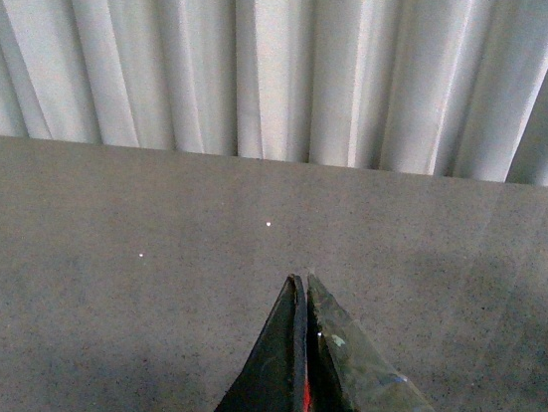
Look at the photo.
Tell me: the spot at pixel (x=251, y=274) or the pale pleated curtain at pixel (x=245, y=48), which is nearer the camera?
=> the spot at pixel (x=251, y=274)
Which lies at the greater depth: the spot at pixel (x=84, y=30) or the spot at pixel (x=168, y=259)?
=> the spot at pixel (x=84, y=30)
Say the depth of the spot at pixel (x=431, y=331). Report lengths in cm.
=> about 39.8 centimeters
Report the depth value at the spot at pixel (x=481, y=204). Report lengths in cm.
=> about 61.9 centimeters
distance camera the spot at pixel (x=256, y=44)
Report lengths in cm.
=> about 59.2 centimeters
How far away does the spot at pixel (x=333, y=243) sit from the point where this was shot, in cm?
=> about 52.3 centimeters
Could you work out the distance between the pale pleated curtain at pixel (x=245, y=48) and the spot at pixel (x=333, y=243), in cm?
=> about 32.8 centimeters
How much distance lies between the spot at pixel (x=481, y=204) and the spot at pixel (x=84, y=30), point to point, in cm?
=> about 68.9 centimeters
